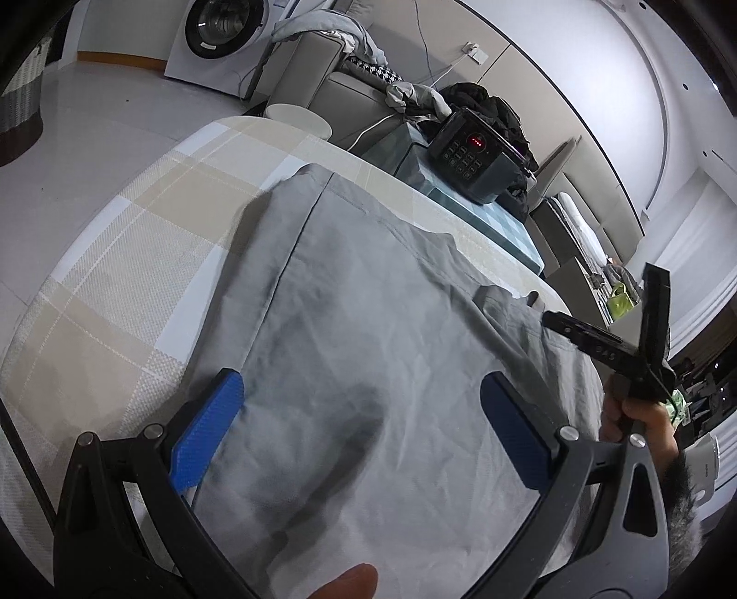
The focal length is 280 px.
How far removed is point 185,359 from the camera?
0.400ft

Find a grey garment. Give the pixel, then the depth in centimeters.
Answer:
(368, 346), 18.3 centimeters

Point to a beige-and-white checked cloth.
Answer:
(115,276)

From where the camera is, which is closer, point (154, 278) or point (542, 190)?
point (154, 278)

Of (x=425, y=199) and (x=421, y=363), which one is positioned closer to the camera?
(x=421, y=363)

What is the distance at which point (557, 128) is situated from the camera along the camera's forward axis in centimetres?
170.5

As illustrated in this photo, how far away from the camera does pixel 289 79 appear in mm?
1061

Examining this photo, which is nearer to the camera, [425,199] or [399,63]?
[425,199]

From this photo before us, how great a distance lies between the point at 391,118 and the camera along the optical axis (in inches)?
46.63

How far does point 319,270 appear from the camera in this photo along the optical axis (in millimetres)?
196

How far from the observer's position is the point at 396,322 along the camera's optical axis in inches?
8.18

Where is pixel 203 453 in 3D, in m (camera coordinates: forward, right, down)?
(0.070, -0.052, 0.054)

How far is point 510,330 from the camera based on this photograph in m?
0.275

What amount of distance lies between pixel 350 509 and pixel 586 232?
263.6 centimetres

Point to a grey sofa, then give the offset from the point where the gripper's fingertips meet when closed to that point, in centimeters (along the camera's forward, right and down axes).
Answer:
(332,83), offset (97.0, -14.6, -103.4)

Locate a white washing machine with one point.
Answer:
[216,36]

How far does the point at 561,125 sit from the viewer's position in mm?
1667

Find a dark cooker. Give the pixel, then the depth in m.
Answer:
[479, 156], 0.736 m

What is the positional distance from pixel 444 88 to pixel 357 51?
2.645 ft

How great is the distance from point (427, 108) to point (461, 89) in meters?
0.733

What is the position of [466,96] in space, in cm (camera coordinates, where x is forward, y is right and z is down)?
(148.9, 70.2, -129.7)

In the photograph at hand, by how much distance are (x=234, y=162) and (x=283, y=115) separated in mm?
994
